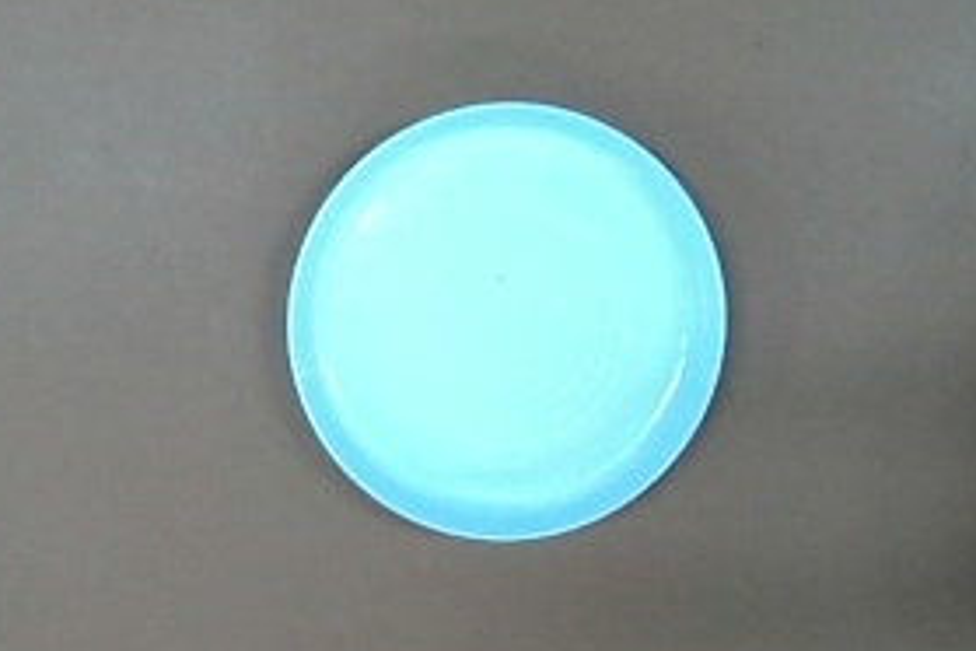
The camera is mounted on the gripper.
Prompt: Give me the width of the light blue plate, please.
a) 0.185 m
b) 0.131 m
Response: a

